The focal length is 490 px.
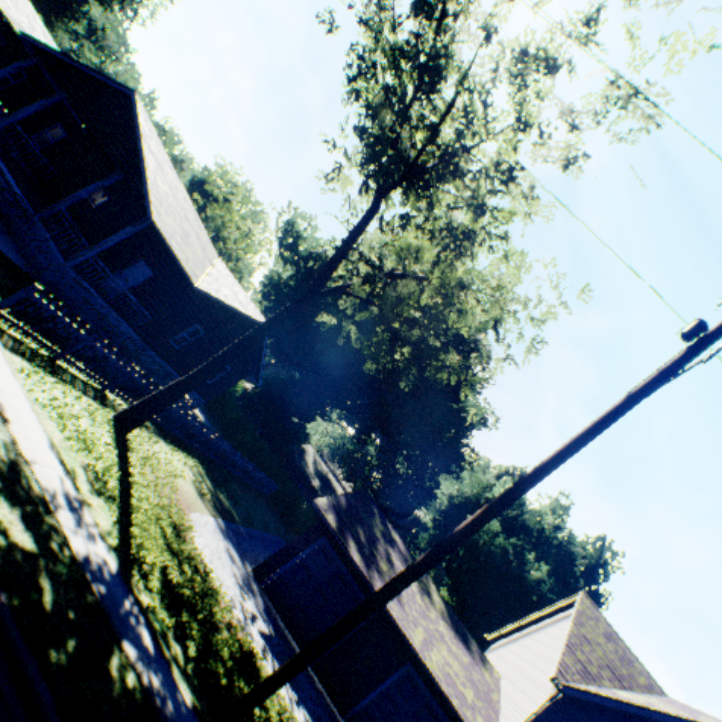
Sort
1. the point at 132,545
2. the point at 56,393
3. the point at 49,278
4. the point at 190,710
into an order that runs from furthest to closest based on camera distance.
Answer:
the point at 49,278, the point at 56,393, the point at 132,545, the point at 190,710

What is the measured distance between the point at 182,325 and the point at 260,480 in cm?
1455

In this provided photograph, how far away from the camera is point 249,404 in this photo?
1774 inches

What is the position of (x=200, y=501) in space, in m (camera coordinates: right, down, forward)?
(-6.06, 5.38, 18.30)

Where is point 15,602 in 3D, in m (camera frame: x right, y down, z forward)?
(-4.28, 3.02, 5.96)

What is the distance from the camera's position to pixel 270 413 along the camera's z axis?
44117mm

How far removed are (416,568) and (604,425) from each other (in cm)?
340

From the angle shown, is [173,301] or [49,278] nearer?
[49,278]

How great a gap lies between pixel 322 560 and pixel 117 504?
949 centimetres

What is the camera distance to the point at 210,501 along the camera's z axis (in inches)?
770

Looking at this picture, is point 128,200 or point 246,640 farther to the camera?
point 128,200

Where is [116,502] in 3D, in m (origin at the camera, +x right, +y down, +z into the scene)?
(-5.48, 3.22, 10.88)

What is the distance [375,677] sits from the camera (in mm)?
16588

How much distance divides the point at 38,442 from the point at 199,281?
14.4 meters

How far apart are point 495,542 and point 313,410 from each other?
22.7 m

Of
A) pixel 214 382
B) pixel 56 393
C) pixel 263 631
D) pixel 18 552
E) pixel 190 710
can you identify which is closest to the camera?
pixel 18 552

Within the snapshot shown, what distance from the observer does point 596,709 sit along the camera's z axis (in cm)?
1593

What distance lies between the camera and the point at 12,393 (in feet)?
32.3

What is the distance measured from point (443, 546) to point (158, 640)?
226 inches

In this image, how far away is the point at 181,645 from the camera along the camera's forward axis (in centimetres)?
926

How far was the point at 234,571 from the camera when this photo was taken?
634 inches

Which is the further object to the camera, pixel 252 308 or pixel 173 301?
pixel 252 308

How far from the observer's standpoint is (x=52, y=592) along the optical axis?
672cm
